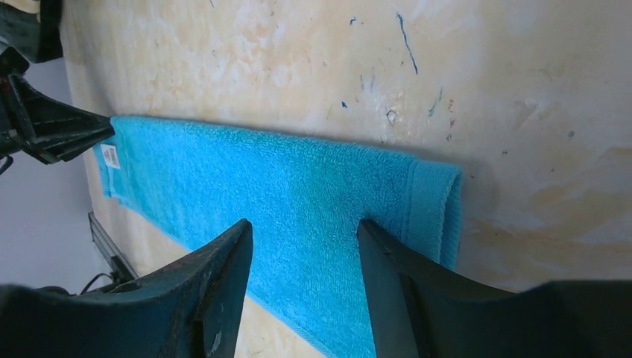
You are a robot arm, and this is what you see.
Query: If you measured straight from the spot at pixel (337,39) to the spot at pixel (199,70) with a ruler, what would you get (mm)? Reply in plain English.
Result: 138 mm
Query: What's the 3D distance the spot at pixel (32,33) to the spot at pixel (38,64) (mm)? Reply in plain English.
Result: Somewhere around 89 mm.
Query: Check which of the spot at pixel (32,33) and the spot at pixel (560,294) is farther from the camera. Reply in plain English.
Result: It would be the spot at pixel (32,33).
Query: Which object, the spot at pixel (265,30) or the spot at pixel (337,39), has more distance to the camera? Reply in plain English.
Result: The spot at pixel (265,30) is farther.
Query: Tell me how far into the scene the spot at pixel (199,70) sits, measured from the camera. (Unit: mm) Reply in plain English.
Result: The camera is 240 mm from the spot at pixel (199,70).
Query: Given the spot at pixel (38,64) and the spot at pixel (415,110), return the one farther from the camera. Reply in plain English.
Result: The spot at pixel (38,64) is more distant.
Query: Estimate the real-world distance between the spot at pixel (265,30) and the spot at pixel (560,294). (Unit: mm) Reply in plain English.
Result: It comes to 181 mm.
